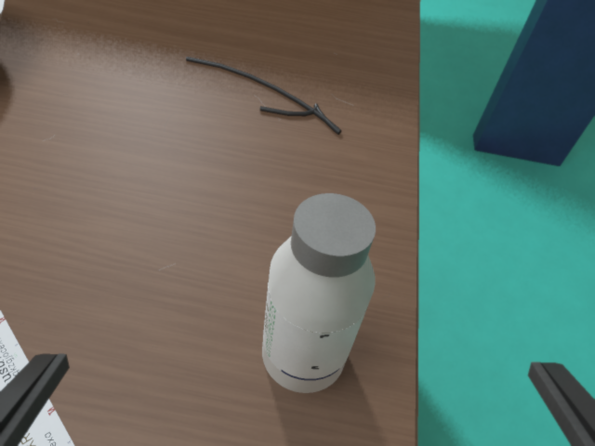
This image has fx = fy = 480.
By my estimate, pixel [281, 280] is 18.9cm from the camera.
Along the optical axis, pixel [287, 29] is offset behind the bottle at [318, 293] by 29.6cm.
Subtracting the depth of pixel [91, 306] from that of pixel [34, 34] gives 16.7cm.
distance from the bottle at [318, 293] to pixel [287, 29] is roughly 36.7cm
Seen from the camera, pixel [90, 439] lies at a depth of 21.5cm.
The segment joining pixel [259, 102] and pixel [34, 34] has a length of 21.4cm.
The camera sees pixel [70, 109] at a depth of 36.4cm.
Pixel [259, 102] has a depth from the camera of 39.3cm.
